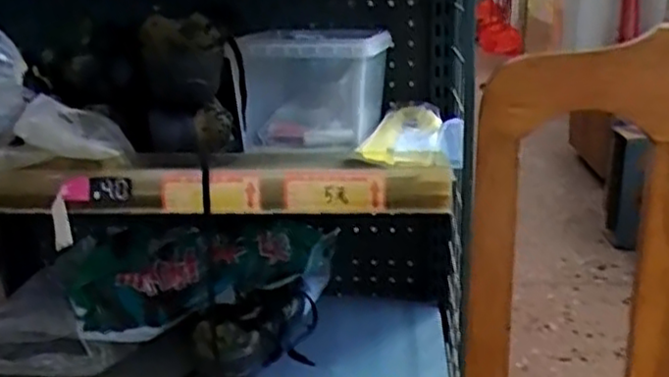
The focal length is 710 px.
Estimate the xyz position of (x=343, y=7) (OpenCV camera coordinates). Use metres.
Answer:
(0.012, -0.237, 0.930)

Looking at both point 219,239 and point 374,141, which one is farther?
point 219,239

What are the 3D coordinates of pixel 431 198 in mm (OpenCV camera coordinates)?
(94, 10, 689)

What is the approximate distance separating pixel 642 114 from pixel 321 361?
53.3 centimetres

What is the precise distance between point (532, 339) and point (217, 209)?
1265 mm

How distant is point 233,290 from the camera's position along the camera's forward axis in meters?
0.846

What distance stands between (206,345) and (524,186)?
222.3cm

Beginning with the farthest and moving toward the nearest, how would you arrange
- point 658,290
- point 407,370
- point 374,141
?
point 407,370, point 374,141, point 658,290

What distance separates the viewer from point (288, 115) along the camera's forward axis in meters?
0.873

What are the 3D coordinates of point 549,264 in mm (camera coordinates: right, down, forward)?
(676, 239, 2228)

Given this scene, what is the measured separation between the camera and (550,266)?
2222 mm

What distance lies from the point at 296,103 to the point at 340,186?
250 mm

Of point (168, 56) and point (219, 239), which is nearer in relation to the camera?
point (168, 56)

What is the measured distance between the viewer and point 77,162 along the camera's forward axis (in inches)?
26.98

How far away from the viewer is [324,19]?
36.97 inches

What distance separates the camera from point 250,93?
30.43 inches

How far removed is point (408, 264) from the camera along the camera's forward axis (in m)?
1.006

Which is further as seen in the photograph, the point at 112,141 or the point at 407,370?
the point at 407,370

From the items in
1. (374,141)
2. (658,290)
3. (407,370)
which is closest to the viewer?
(658,290)

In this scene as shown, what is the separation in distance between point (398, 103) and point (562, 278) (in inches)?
56.43

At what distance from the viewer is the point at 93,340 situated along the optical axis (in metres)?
0.839

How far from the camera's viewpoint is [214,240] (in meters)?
0.867

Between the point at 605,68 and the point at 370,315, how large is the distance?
0.609m
